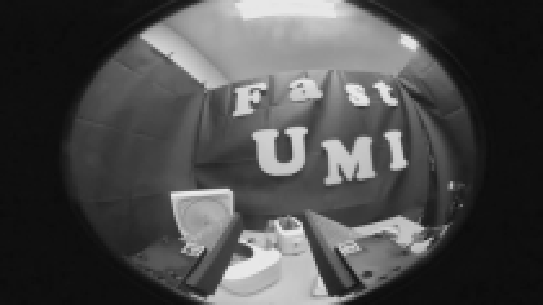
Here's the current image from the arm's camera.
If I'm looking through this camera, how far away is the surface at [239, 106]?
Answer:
1011 millimetres
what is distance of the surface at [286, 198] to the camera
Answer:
769 millimetres
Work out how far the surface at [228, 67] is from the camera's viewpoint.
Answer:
2152 millimetres
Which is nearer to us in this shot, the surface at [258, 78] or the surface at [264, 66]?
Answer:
the surface at [258, 78]
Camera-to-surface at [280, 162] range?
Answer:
824 millimetres
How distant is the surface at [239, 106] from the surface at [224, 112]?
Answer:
139 millimetres
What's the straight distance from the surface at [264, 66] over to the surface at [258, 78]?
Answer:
1488 millimetres
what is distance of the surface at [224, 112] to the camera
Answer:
1030 millimetres
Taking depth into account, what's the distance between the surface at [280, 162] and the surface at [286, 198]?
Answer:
253 millimetres
